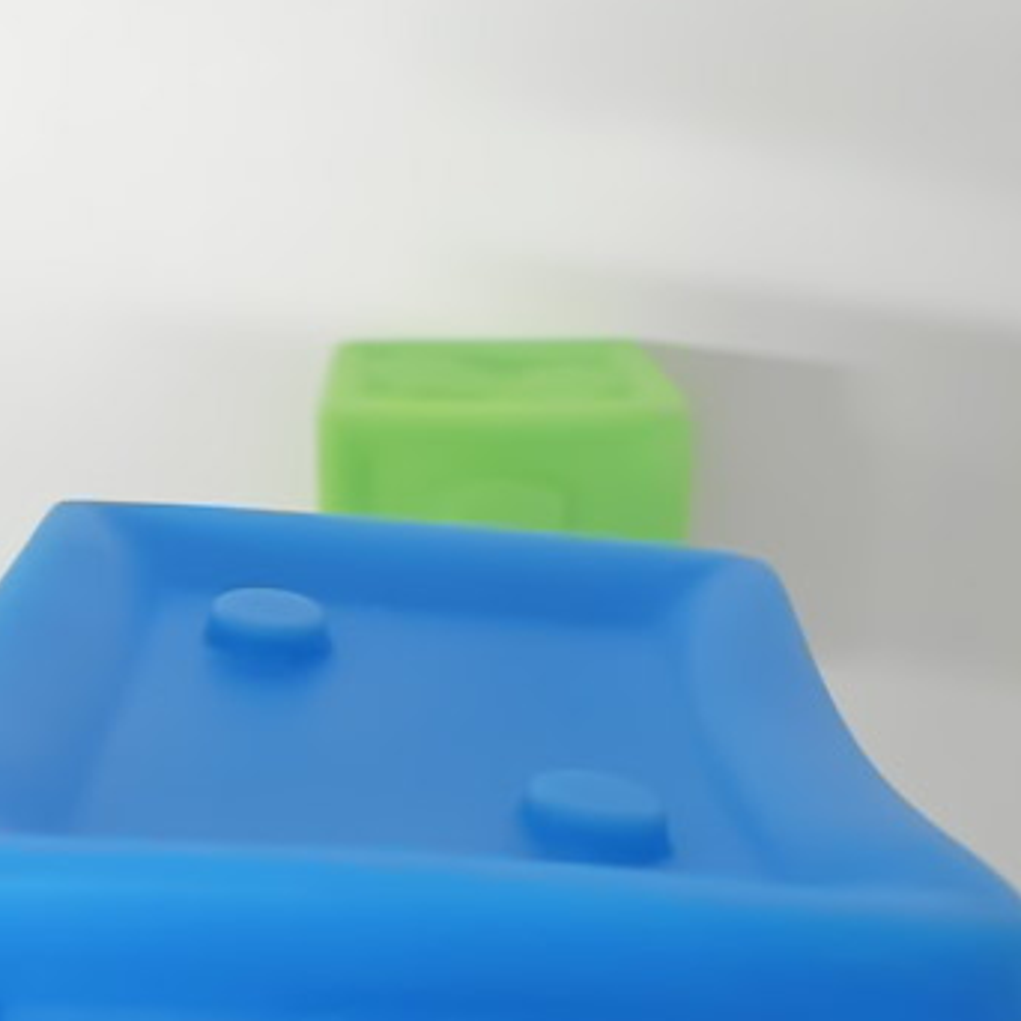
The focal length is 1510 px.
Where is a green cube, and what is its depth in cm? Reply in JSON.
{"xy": [500, 434], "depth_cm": 21.5}
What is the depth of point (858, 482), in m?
0.27
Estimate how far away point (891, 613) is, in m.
0.27
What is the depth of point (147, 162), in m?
0.25
